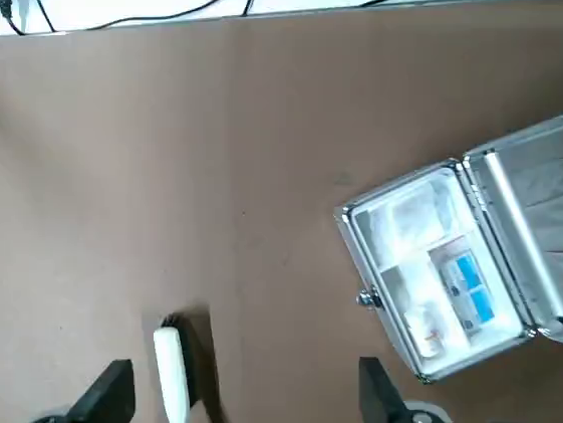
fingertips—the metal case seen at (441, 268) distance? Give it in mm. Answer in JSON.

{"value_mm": 422}

